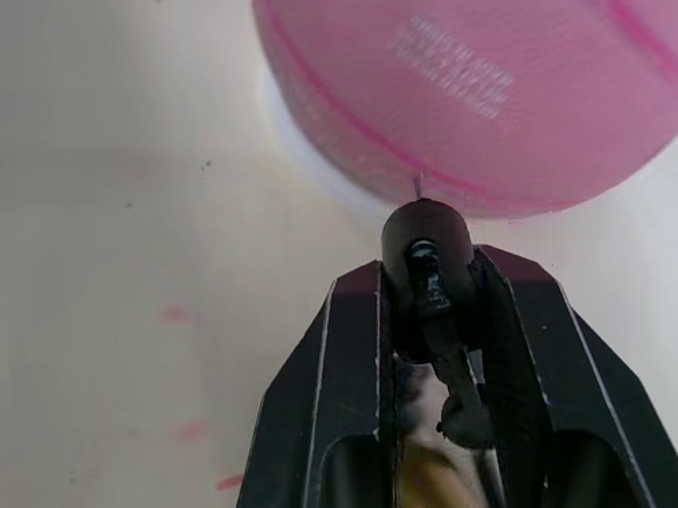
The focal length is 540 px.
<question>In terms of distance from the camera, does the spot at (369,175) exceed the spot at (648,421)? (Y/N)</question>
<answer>Y</answer>
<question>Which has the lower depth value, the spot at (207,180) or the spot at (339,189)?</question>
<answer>The spot at (207,180) is nearer the lens.</answer>
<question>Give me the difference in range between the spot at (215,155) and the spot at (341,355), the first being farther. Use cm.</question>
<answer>Roughly 15 centimetres farther from the camera.</answer>
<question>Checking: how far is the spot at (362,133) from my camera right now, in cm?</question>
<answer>About 19 centimetres.</answer>
